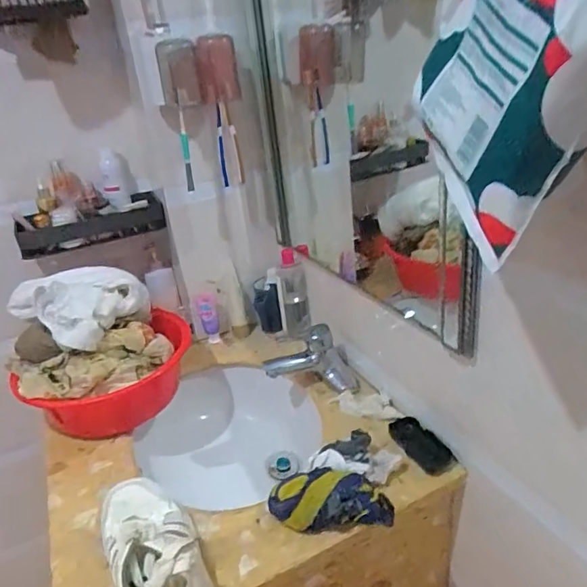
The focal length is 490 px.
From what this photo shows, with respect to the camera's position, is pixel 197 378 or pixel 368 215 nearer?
pixel 197 378

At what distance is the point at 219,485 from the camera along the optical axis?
3.233 ft

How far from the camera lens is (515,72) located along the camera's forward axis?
12.42 inches

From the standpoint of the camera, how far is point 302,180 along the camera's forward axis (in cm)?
113.4

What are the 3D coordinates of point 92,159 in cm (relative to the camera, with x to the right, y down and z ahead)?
(-44.9, -29.9, 110.8)

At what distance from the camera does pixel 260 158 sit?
1.026 m

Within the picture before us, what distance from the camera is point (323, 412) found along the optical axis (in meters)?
0.896

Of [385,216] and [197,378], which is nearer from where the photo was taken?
[197,378]

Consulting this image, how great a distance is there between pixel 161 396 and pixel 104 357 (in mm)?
122

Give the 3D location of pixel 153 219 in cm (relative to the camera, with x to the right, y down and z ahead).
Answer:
(-29.1, -15.4, 102.9)

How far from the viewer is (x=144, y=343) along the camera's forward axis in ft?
2.962

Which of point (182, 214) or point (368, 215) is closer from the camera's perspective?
point (182, 214)

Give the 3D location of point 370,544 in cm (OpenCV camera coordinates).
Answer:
(11.4, 37.4, 73.6)

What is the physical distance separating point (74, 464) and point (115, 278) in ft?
1.085

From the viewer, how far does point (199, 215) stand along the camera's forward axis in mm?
1034

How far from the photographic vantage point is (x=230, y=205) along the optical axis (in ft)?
3.376

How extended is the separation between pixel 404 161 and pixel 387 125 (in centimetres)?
12.3

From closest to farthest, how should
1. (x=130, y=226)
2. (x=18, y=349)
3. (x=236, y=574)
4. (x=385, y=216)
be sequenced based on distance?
1. (x=236, y=574)
2. (x=18, y=349)
3. (x=130, y=226)
4. (x=385, y=216)

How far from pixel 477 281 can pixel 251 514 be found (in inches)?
17.67

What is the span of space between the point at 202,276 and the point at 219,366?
0.227 meters

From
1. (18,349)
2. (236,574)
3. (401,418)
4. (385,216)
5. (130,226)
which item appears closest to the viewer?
(236,574)

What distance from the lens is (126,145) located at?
1095 millimetres

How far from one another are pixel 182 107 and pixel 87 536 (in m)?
0.705
